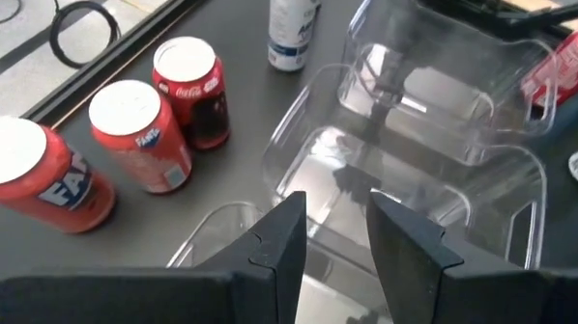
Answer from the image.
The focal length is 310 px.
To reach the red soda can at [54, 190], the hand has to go left.
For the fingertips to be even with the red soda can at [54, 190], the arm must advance 126 mm.
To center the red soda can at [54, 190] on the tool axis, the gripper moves 217 mm left and 57 mm down.
